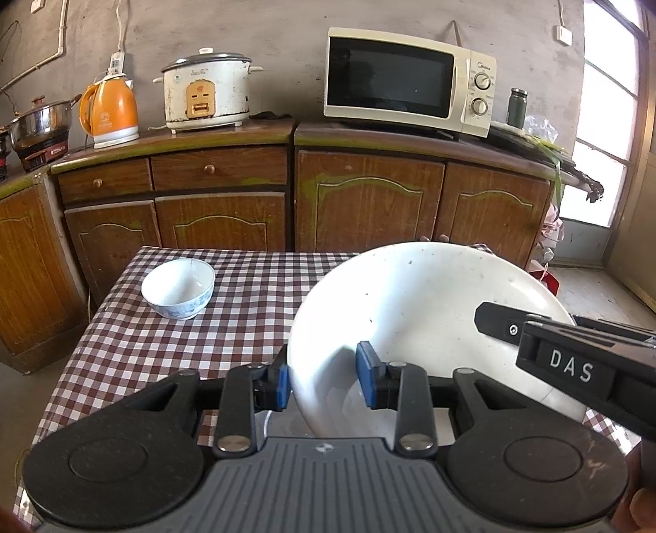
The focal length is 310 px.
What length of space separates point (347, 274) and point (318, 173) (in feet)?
1.98

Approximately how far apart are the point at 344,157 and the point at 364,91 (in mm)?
189

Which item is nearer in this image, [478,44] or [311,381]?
[311,381]

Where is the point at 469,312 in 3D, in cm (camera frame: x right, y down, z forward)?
(8.7, 2.7, 17.3)

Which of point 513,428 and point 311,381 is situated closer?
point 513,428

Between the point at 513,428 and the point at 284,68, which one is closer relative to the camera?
the point at 513,428

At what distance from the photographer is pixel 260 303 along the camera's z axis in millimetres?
530

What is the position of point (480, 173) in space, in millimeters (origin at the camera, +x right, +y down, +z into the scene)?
(405, -250, 724)

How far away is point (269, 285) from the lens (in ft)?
1.89

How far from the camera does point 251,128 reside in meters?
0.75

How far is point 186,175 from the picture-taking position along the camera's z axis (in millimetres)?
714

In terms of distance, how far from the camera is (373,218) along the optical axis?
30.96 inches

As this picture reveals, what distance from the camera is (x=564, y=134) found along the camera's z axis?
3.550ft

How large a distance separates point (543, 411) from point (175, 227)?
881 millimetres

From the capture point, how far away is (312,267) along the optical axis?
25.17 inches

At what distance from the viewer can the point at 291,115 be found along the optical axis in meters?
1.05

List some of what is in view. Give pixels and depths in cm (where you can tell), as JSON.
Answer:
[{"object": "bright window", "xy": [606, 110]}, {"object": "orange kettle", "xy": [109, 112], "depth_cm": 68.2}, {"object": "rice cooker", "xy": [208, 91], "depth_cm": 69.7}, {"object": "steel pot", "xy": [40, 124]}, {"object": "checkered table", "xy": [245, 288], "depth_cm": 56.2}, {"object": "large white bowl", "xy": [428, 313], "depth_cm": 18.3}]

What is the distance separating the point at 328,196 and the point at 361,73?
336mm
